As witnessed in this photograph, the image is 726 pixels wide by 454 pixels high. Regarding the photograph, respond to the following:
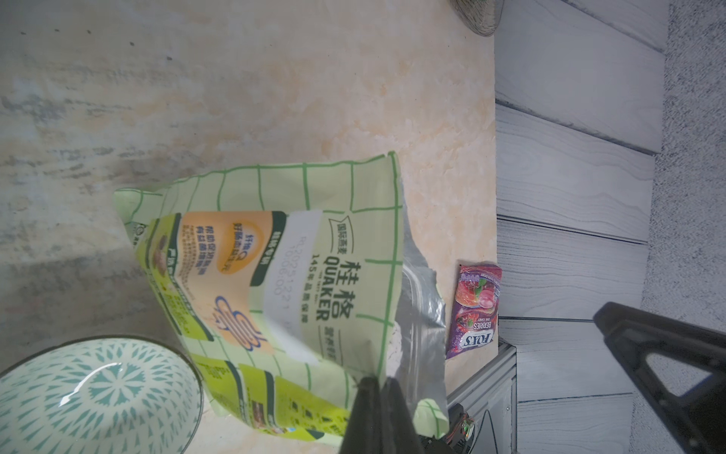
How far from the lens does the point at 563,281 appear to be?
19.96 inches

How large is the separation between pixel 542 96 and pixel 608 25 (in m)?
0.109

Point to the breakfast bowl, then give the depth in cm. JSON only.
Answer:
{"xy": [157, 377], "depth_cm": 21.6}

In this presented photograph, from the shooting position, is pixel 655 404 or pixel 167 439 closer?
pixel 655 404

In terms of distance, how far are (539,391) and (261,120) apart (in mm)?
727

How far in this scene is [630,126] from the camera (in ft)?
1.332

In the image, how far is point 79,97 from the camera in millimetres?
184

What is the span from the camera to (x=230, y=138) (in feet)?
0.787

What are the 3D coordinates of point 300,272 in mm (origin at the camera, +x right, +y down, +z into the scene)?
(-32, 15, 118)

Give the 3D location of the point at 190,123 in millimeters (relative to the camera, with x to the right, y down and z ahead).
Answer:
(-157, -94, 222)

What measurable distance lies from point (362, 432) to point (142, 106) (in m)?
0.270

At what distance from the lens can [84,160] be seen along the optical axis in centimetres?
18.9

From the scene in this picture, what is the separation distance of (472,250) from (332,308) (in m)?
0.422

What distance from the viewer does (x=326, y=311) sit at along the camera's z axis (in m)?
0.107

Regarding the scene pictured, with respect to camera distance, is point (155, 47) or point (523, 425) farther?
point (523, 425)

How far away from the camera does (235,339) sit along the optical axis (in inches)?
5.64

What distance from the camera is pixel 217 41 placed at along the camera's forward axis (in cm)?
22.7

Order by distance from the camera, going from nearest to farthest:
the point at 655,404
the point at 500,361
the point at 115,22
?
the point at 655,404
the point at 115,22
the point at 500,361
